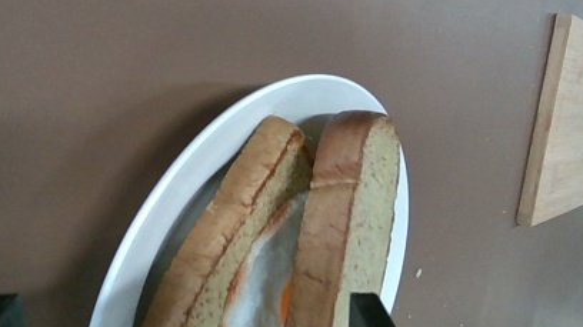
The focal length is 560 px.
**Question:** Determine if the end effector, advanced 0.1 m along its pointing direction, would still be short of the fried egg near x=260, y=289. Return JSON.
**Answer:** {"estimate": false}

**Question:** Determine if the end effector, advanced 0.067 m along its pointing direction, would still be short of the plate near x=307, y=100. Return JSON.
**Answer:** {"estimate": true}

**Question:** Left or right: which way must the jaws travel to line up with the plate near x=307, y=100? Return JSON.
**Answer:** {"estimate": "right"}

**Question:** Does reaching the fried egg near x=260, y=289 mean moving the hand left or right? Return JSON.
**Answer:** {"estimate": "right"}

